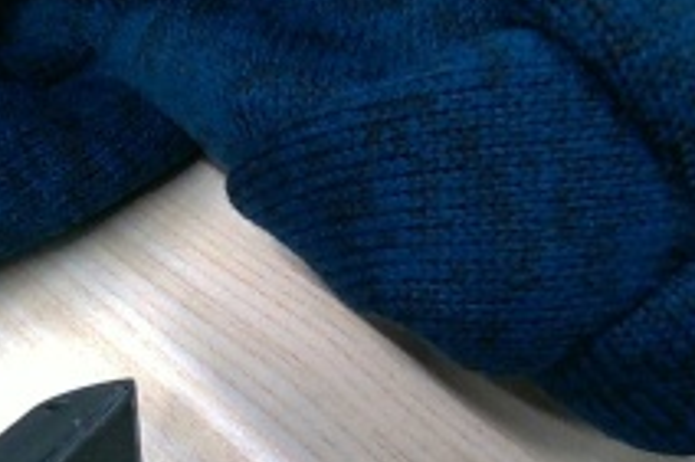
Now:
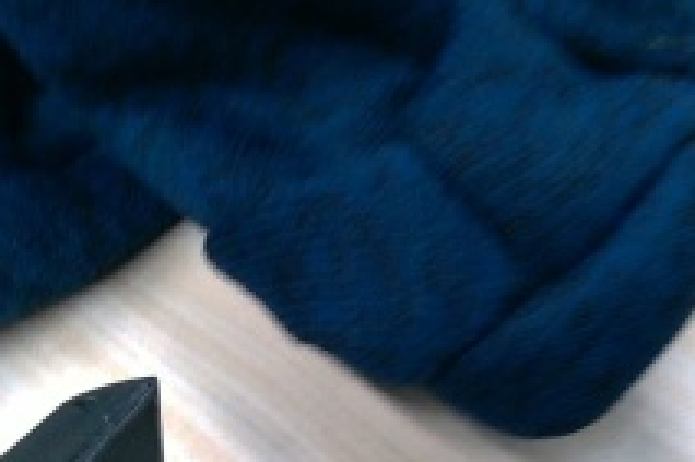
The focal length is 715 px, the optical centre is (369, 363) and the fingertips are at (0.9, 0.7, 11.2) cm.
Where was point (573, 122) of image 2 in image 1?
out of view
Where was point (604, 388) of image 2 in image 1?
out of view
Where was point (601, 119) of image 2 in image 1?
out of view
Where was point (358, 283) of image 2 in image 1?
[454, 225]
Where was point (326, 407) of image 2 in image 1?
[376, 401]
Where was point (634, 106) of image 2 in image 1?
out of view
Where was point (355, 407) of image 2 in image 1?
[416, 401]
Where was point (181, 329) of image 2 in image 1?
[192, 297]
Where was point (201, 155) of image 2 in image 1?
[228, 52]
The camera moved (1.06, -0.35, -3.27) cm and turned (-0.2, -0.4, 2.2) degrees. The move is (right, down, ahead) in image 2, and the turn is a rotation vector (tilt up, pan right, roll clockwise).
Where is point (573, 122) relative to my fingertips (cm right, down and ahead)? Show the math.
Match in image 1: out of view, so can't triangulate
Depth ≈ 11.8 cm
Right of the camera = (x - centre x) × depth / focal length = (573 - 369) × 11.8 / 715 = 3.4 cm
Down from the camera = (y - centre y) × depth / focal length = (122 - 363) × 11.8 / 715 = -4.0 cm
Offset = (right, down, depth) - fingertips = (3.4, -4.0, 11.8) - (0.9, 0.7, 11.2) = (2.5, -4.7, 0.6) cm
Is that point where the fingertips would close? no
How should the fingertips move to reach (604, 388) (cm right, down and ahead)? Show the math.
Match in image 1: out of view, so can't triangulate
Depth ≈ 11.9 cm
Right of the camera = (x - centre x) × depth / focal length = (604 - 369) × 11.9 / 715 = 3.9 cm
Down from the camera = (y - centre y) × depth / focal length = (388 - 363) × 11.9 / 715 = 0.4 cm
Offset = (right, down, depth) - fingertips = (3.9, 0.4, 11.9) - (0.9, 0.7, 11.2) = (3.0, -0.3, 0.7) cm
Is that point where the fingertips would close? maybe
